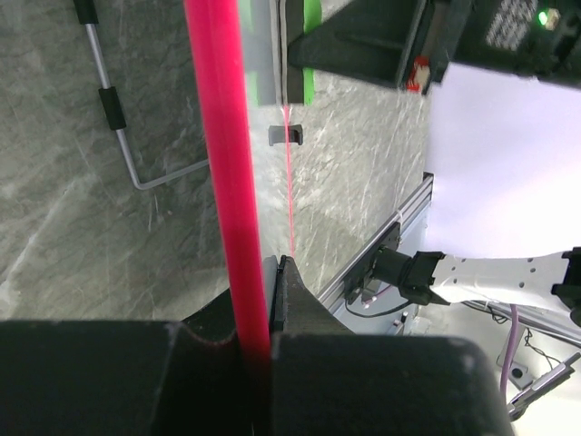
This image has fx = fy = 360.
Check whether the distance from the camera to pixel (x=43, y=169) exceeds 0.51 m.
no
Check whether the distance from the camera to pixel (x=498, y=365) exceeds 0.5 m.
yes
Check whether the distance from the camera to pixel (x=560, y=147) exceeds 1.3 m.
no
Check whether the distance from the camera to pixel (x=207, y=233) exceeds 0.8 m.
no
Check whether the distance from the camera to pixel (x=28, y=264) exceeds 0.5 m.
no
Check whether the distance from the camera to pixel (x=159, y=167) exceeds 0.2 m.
yes
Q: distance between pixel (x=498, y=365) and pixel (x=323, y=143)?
0.843 m
